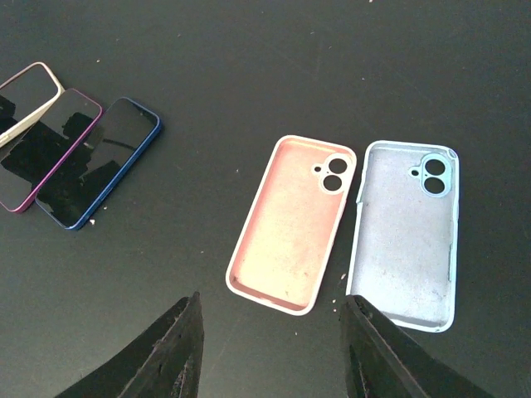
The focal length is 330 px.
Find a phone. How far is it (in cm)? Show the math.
Pixel: (100, 161)
Opposite edges: (53, 217), (143, 106)
Size in the image = √((143 − 53)² + (217 − 106)²) = 143 px
Actual size ≈ 14.7 cm
Distance = focal length × actual size ÷ size in the image = 330 × 14.7 ÷ 143 = 33.9 cm
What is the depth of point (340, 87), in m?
0.325
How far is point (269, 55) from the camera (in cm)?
35.6
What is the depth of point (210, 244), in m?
0.290
